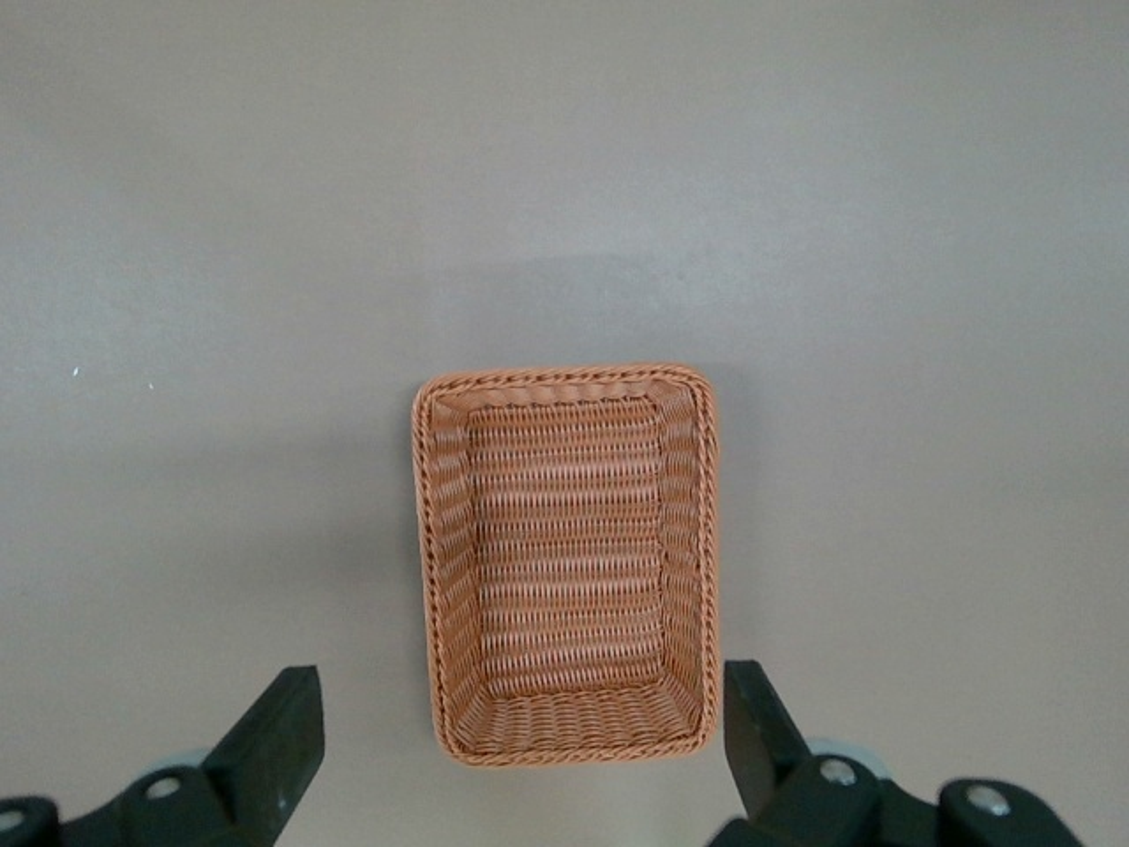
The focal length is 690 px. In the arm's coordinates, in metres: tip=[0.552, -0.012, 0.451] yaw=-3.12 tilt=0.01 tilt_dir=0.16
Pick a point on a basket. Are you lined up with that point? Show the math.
Basket: pixel (567, 480)
Going straight down, the gripper lands at: (556, 435)
Offset right in the picture ≈ 0.009 m
Offset up in the picture ≈ -0.040 m
Picture right, in the arm's axes = (cos(yaw), sin(yaw)) = (cos(-3.12), sin(-3.12)) = (-1.000, -0.022)
Picture up, in the arm's axes = (-sin(yaw), cos(yaw)) = (0.022, -1.000)
Move = offset right × picture right + offset up × picture up = 0.009 × (-1.000, -0.022) + (-0.040) × (0.022, -1.000) = (-0.010, 0.040) m
Goal = tip + move = (0.552, -0.012) + (-0.010, 0.040) = (0.542, 0.028) m
Distance to move = √((-0.010)² + 0.040²) = 0.041 m
Lined up (within 0.02 m)? 0.041 ≥ 0.02, so no
